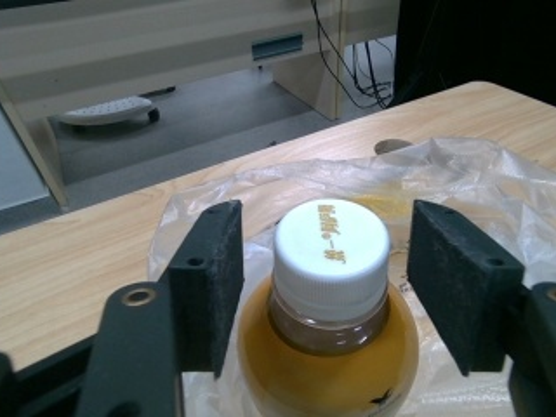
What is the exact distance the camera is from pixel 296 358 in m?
0.104

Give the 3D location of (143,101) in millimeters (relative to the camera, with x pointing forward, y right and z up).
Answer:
(1717, -608, 484)

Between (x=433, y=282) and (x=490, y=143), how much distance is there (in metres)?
0.227

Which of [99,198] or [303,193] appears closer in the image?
[303,193]

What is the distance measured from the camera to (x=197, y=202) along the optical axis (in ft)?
0.773

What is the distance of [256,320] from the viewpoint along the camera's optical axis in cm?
10.4

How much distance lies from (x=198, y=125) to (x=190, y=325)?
176.0 cm

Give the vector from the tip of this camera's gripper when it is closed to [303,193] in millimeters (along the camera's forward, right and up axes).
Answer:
(154, 6, 18)

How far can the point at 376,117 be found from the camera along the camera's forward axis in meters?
0.492

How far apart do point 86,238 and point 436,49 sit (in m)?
1.359

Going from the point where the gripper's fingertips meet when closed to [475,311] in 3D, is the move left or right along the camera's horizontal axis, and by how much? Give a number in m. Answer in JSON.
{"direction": "right", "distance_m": 0.026}

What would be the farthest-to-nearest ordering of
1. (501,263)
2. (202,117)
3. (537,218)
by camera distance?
(202,117) > (537,218) > (501,263)

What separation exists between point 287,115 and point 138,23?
0.795 meters

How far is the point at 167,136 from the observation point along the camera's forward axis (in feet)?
5.553

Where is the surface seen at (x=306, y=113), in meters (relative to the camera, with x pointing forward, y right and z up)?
(1.791, 0.137, 0.450)

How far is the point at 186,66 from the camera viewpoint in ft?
4.294

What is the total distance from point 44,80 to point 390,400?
4.364ft

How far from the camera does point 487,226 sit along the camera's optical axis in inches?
11.08

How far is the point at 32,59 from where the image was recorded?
3.574ft

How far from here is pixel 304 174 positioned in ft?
0.859

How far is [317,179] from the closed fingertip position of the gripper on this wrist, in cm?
15.5

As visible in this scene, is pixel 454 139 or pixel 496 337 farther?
pixel 454 139

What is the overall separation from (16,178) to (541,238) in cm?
141.9

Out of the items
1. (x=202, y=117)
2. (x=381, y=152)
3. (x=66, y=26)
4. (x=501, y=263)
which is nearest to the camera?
(x=501, y=263)

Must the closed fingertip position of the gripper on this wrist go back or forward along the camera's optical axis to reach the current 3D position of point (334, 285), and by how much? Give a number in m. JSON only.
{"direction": "back", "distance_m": 0.026}

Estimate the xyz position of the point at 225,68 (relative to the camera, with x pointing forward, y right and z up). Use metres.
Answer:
(1.370, -0.191, 0.507)

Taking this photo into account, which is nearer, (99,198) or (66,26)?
(66,26)
